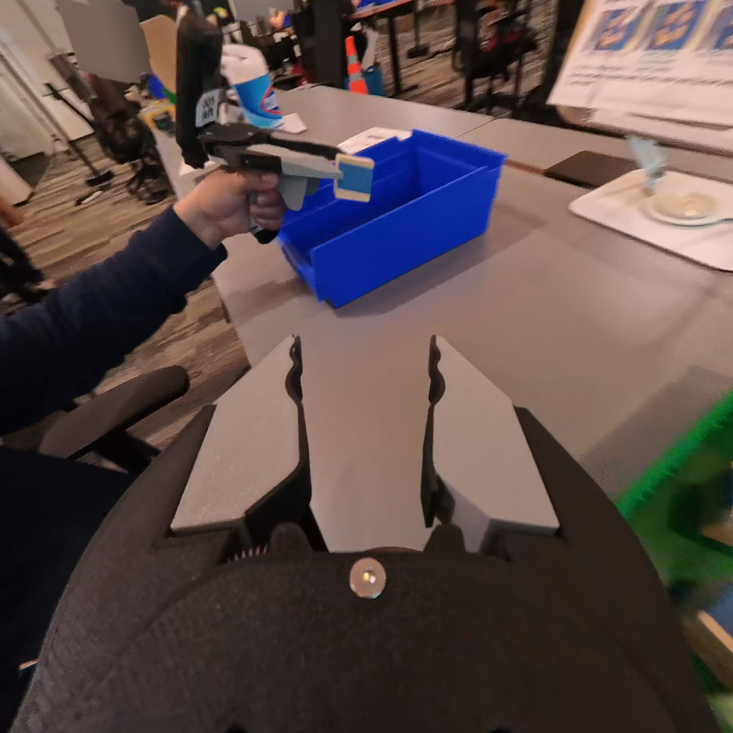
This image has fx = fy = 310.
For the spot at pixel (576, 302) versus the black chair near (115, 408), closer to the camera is the spot at pixel (576, 302).
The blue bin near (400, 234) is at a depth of 38.9 cm.
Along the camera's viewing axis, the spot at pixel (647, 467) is 24.1 cm out.
